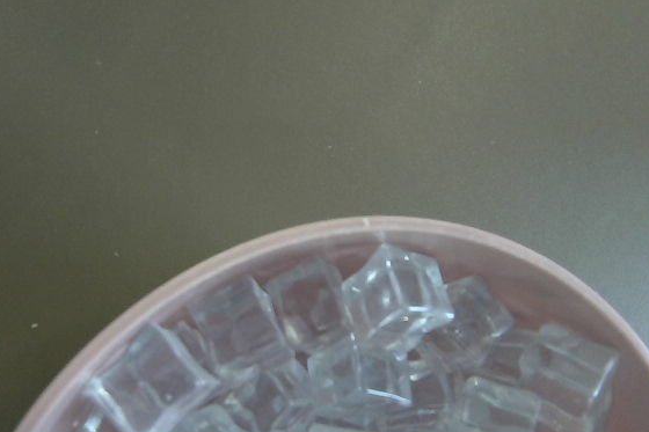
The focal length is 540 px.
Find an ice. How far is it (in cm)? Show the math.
Location: (398, 301)
Endpoints: (353, 328), (437, 267)
Size in the image = √((437 − 353)² + (328 − 267)²) = 104 px
True size ≈ 3.0 cm
Distance from the camera = focal length × true size / size in the image = 540 × 3.0 / 104 = 15.6 cm
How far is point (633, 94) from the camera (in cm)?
27.4
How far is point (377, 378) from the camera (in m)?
0.156
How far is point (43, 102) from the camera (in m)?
0.207
